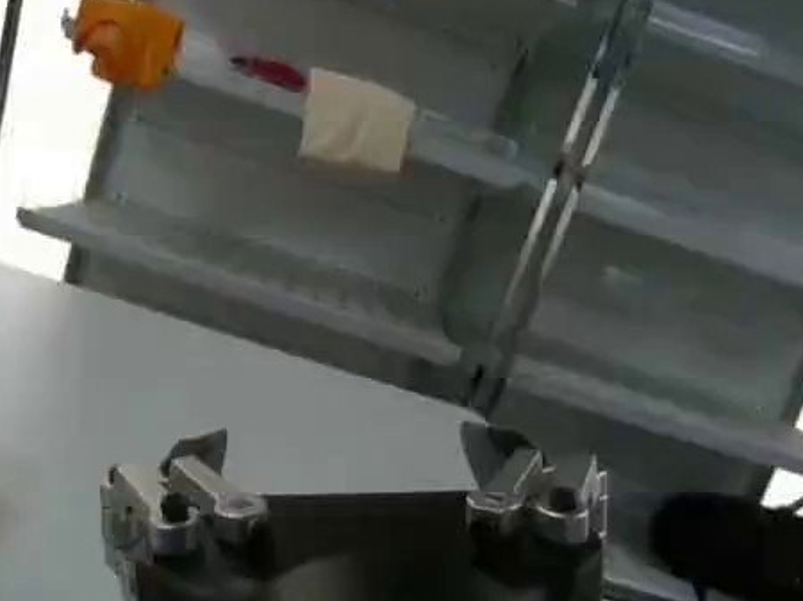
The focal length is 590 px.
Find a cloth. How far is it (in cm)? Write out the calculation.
Position in the image: (357, 115)
Endpoints: (306, 111), (407, 133)
Size in the image = √((407 − 306)² + (133 − 111)²) = 103 px
Physical size ≈ 19.0 cm
Depth = focal length × physical size ÷ size in the image = 590 × 19.0 ÷ 103 = 108.8 cm
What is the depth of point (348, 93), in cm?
108.2
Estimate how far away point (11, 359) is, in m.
0.43
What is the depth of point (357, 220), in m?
1.49
